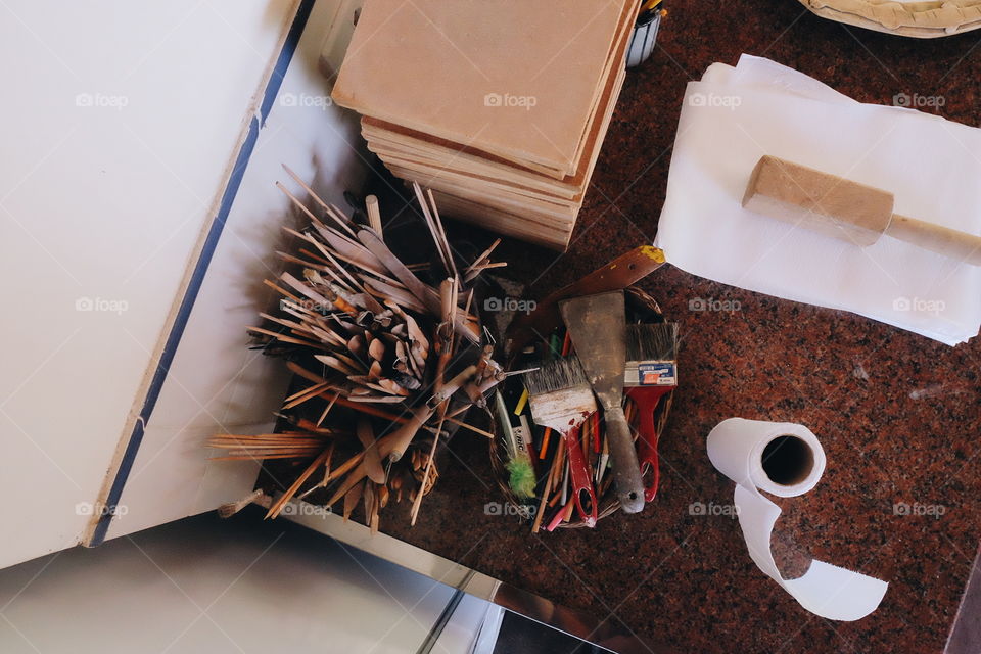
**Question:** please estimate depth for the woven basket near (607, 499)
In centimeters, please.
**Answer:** roughly 68.0 cm

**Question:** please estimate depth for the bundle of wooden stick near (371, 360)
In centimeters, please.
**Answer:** roughly 61.5 cm

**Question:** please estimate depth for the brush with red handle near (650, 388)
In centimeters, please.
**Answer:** roughly 69.0 cm

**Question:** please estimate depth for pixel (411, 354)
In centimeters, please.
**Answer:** roughly 61.1 cm

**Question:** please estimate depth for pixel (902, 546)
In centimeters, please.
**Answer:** roughly 71.4 cm

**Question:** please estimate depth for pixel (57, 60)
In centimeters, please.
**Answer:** roughly 43.6 cm

